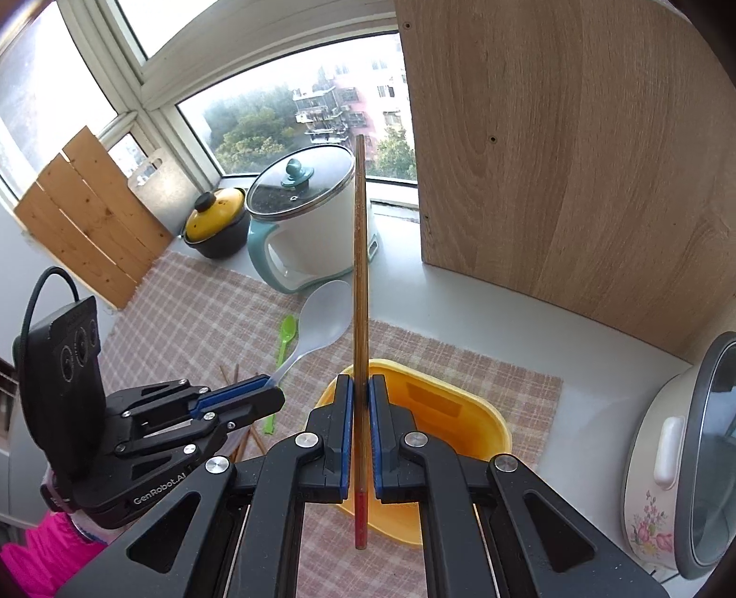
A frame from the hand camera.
Which has more distance from the camera: pixel (186, 240) or pixel (465, 144)? Answer in JSON.
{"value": "pixel (186, 240)"}

Pixel (503, 372) is how far from the camera in inches? Answer in JSON.
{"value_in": 12.4}

how much behind pixel (437, 472) is pixel (246, 456)
(in inches) Answer in JSON.
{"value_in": 10.4}

